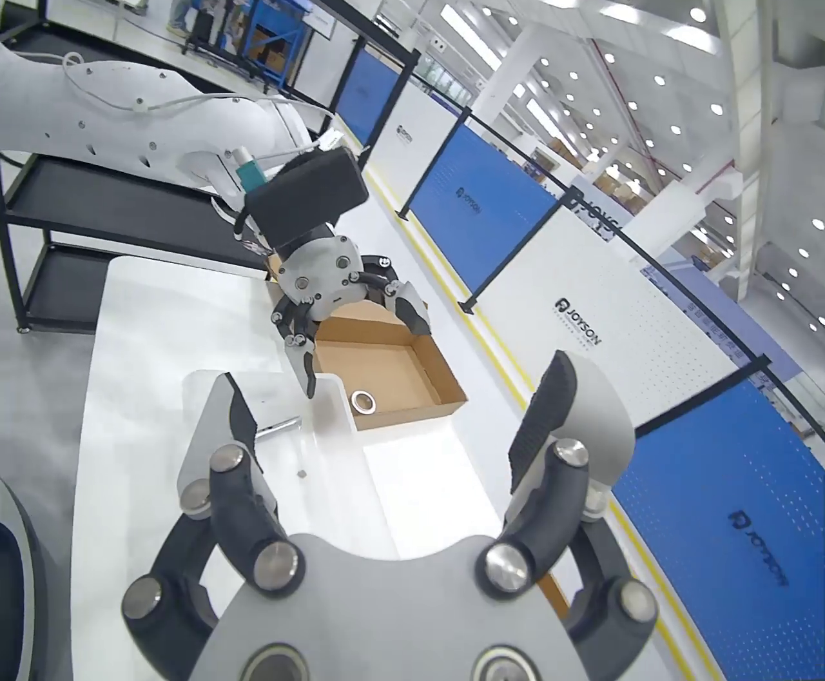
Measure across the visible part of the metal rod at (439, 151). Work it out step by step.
Real span ≈ 93.7 cm
Endpoints: (400, 217), (467, 107)
Span in pixels = √((467 − 400)² + (217 − 107)²) = 129 px
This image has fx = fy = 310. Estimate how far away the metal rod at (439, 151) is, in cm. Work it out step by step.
Depth = focal length × real span / span in pixels = 310 × 93.7 / 129 = 225.2 cm
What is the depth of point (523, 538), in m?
0.063
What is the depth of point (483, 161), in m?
2.096
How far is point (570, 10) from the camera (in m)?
3.478
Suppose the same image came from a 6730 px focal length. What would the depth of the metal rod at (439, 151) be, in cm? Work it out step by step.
Depth = focal length × real span / span in pixels = 6730 × 93.7 / 129 = 4888.4 cm
